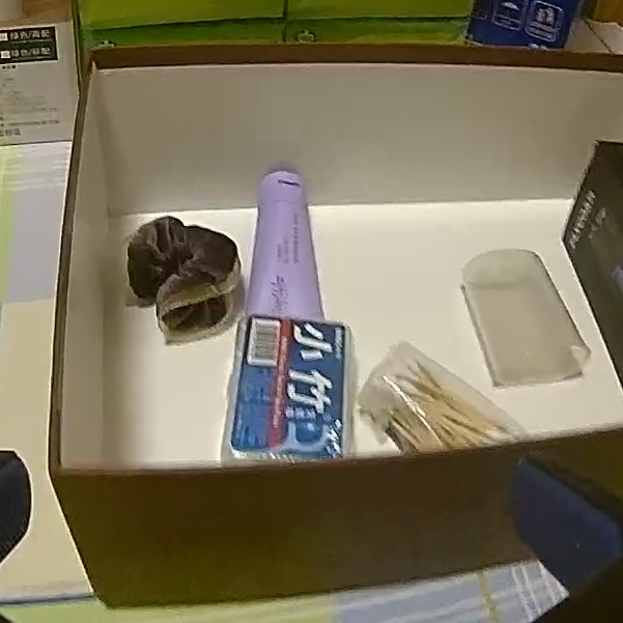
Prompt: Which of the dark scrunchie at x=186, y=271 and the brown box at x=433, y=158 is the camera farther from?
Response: brown box

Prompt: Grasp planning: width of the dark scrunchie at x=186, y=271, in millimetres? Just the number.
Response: 58

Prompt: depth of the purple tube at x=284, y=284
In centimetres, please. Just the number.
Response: 40.7

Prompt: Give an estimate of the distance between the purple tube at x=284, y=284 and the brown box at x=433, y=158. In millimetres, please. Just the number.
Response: 127

